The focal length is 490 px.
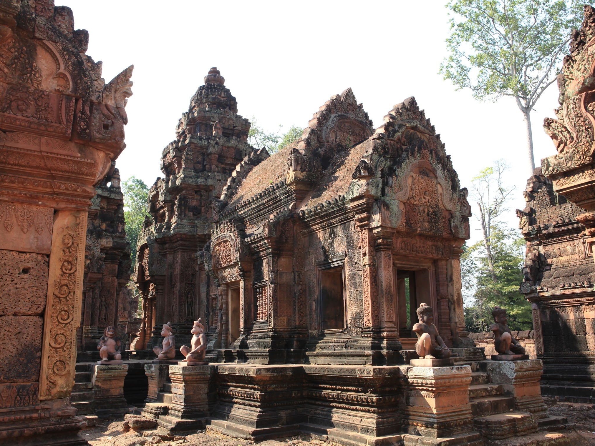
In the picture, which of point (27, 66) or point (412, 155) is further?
point (412, 155)

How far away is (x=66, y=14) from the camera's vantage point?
4.37m

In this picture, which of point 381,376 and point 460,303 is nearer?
point 381,376

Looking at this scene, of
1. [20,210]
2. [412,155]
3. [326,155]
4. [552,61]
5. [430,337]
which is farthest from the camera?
[552,61]

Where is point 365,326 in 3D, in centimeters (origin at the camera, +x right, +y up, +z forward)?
(119, -183, 868)

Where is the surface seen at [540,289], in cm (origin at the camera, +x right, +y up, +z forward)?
(675, -185, 1362)

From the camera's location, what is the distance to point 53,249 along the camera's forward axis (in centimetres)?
405

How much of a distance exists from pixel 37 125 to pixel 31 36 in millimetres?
758

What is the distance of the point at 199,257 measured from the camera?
15.0 meters

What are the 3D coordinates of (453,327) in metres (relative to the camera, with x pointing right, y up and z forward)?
(3.06, -2.06, 9.66)

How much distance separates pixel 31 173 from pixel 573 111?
522 centimetres

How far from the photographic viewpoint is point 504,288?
79.1 feet

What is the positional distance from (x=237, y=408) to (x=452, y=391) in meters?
3.98

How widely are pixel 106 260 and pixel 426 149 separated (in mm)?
11720

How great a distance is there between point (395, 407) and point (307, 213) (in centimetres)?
428

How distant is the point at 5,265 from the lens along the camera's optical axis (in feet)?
12.6

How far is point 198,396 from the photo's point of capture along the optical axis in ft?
31.8

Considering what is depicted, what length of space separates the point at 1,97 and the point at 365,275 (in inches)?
250

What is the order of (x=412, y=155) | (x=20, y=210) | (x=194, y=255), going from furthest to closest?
(x=194, y=255), (x=412, y=155), (x=20, y=210)

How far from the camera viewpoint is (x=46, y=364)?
12.7 feet

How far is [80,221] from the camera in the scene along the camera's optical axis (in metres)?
4.20

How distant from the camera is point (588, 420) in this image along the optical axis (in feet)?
30.8

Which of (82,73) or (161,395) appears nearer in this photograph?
(82,73)
